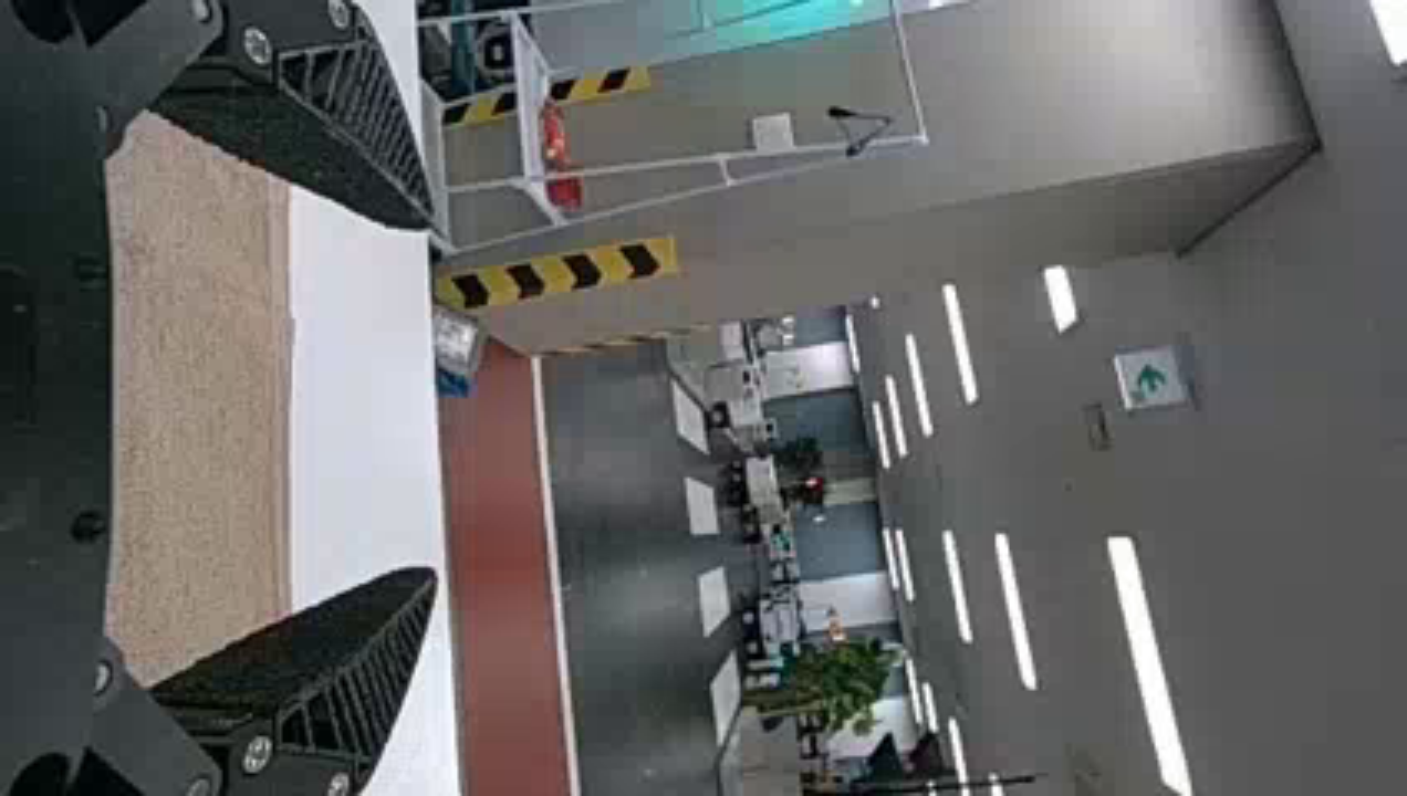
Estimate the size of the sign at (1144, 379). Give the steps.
Real size ≈ 24.4 cm
Opposite edges: (1119, 385), (1180, 373)
Apparent size = √((1180 − 1119)² + (385 − 373)²) = 62 px
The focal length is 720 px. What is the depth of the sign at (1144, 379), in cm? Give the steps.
Depth = focal length × real size / apparent size = 720 × 24.4 / 62 = 283.4 cm
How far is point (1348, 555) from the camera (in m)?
2.19
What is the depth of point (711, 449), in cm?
905.7
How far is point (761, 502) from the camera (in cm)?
1110.1
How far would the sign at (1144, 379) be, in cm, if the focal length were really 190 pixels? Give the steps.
Depth = focal length × real size / apparent size = 190 × 24.4 / 62 = 74.8 cm
